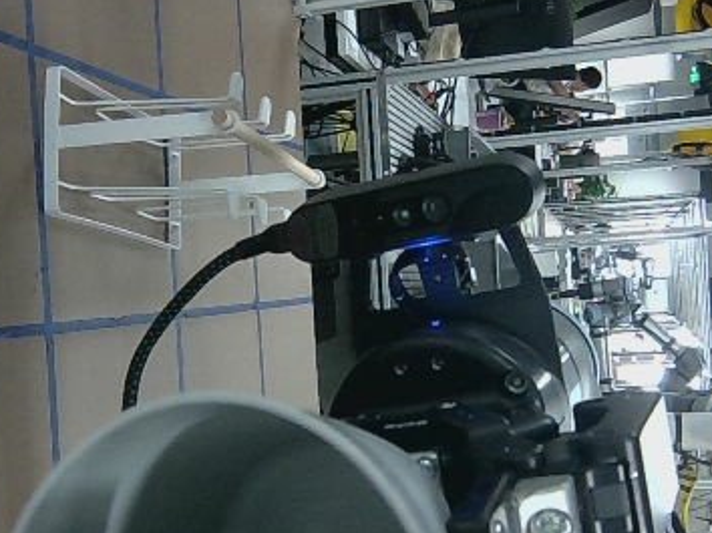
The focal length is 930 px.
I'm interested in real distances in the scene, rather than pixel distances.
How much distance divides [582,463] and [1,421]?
0.625 m

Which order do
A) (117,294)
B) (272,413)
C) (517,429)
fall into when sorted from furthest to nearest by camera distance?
(117,294) → (517,429) → (272,413)

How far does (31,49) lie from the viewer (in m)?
0.800

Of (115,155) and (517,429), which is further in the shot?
(115,155)

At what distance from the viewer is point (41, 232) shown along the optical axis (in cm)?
80.1

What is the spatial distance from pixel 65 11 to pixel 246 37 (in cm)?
45.2

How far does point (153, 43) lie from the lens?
3.337 feet

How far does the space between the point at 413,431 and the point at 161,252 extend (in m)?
0.791

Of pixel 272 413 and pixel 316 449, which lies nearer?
pixel 272 413

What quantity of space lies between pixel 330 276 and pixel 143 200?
0.689m

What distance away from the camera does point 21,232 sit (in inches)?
30.37

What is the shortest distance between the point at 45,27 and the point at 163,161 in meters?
0.230

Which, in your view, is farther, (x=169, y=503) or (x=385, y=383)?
(x=385, y=383)

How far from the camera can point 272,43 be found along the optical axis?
4.532 ft

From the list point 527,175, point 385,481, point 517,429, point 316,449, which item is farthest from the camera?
point 527,175

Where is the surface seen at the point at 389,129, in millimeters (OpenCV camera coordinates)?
(75, -308, 2106)

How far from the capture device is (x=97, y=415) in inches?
34.13

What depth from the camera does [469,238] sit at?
303 mm

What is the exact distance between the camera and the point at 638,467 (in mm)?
201

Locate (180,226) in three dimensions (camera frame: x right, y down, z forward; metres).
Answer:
(-0.195, -0.044, 1.034)

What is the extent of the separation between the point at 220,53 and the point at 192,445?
41.83 inches

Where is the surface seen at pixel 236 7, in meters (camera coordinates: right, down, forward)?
(-0.160, -0.347, 1.258)

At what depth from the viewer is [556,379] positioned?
30.9cm
